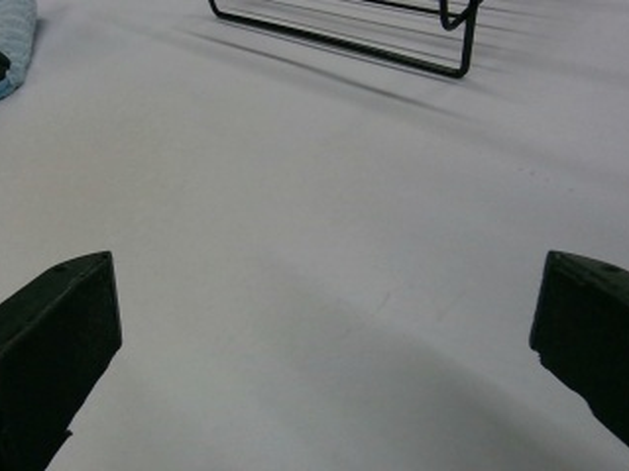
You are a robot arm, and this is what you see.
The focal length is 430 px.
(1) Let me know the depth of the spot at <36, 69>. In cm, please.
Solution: The spot at <36, 69> sits about 31.9 cm away.
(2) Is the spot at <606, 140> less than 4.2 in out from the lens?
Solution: no
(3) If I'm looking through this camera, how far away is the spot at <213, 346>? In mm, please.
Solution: Looks like 153 mm.
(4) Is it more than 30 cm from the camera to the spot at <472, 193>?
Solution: no
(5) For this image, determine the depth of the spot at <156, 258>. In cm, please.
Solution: 18.2 cm or so.
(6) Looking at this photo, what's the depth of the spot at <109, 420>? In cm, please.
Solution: Roughly 14.1 cm.
